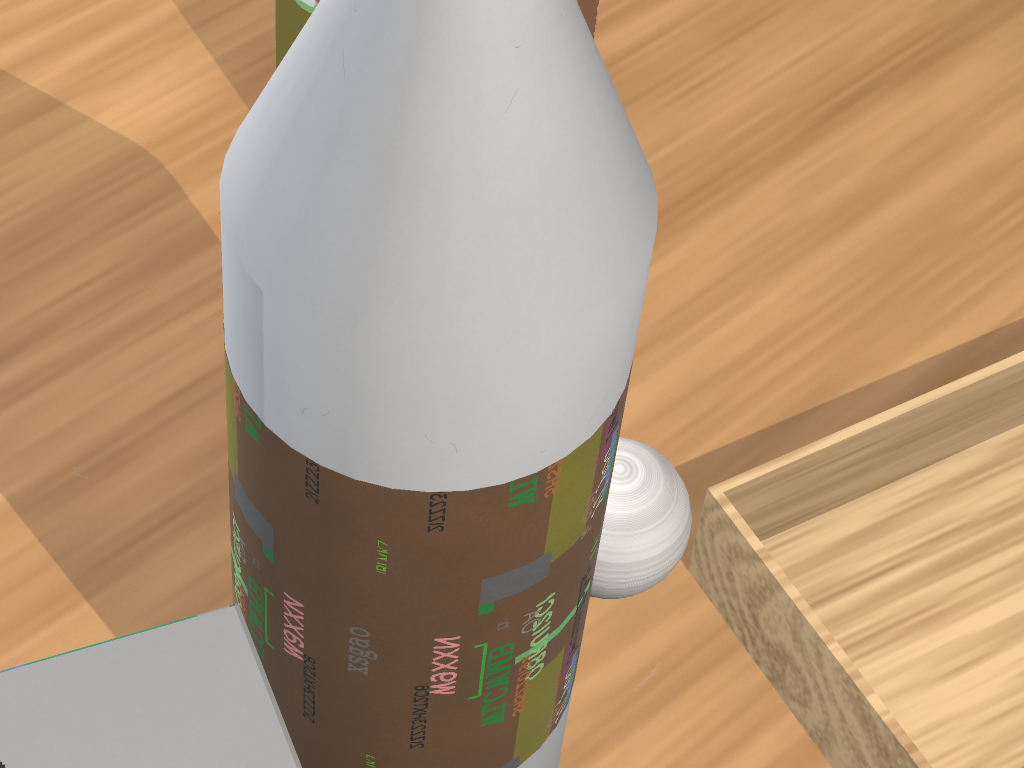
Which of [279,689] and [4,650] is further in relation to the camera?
[4,650]

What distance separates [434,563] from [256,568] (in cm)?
4.6

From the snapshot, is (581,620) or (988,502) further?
(988,502)

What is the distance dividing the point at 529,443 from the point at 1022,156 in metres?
0.332

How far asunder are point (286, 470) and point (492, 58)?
0.096 meters

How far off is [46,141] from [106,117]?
19 millimetres

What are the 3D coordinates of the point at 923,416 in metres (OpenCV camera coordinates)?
(0.104, 0.008, 0.574)

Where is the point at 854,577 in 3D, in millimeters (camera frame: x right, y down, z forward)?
(86, 49, 573)

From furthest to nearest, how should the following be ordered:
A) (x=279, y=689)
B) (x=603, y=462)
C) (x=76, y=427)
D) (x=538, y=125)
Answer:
(x=76, y=427), (x=279, y=689), (x=603, y=462), (x=538, y=125)

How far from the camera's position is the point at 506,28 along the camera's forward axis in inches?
13.61

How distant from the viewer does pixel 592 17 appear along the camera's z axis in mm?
574

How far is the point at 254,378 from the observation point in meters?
0.398

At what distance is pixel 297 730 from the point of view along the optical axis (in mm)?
474

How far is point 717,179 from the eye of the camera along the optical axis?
0.663 m

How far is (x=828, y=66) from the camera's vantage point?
698 mm

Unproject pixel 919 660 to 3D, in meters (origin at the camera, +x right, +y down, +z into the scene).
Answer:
(0.100, 0.068, 0.559)

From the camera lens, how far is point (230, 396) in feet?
1.371

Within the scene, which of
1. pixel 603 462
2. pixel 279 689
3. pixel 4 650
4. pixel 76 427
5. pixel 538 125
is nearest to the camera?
pixel 538 125

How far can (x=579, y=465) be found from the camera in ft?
1.350

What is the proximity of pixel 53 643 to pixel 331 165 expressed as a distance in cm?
22.5

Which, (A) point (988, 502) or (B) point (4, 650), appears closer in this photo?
(B) point (4, 650)

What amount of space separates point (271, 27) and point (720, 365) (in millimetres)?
181

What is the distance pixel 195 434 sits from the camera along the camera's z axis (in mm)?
590
